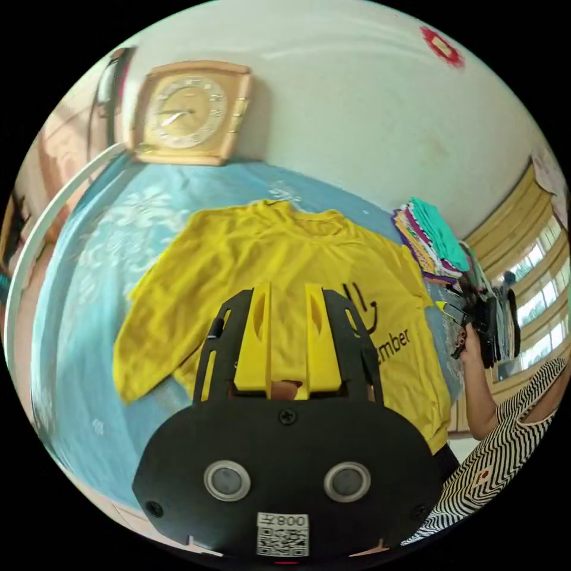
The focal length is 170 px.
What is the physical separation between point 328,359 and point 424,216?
3.042 feet

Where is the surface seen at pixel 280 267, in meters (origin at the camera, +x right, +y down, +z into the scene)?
(-0.017, -0.046, 0.334)

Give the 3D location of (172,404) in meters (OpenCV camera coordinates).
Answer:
(-0.160, 0.156, 0.166)

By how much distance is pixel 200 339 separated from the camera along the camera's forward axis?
21.8cm

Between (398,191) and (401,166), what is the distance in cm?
16.8

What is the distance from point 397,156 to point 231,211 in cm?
86.1

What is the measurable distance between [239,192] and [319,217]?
0.256m

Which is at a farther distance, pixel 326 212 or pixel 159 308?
pixel 326 212

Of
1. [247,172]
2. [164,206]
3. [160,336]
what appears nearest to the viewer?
[160,336]

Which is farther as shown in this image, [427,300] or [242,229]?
[427,300]

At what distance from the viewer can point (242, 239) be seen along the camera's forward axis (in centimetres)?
33.3

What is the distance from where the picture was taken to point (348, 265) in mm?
424

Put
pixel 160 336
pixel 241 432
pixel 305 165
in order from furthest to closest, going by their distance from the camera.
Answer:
1. pixel 305 165
2. pixel 160 336
3. pixel 241 432

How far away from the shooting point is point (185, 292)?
0.247 meters

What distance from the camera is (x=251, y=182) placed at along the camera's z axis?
483 mm

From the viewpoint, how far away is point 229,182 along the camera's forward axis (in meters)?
0.445

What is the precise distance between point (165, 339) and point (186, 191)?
39.7 centimetres

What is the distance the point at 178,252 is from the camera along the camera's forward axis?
0.269 metres

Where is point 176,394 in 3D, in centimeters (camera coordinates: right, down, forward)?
(-15.6, 14.4, 17.5)

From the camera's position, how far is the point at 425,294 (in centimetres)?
55.0

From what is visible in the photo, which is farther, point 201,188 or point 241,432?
point 201,188

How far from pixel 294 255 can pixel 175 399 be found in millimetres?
346

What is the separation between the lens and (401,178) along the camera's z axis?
68.2 cm
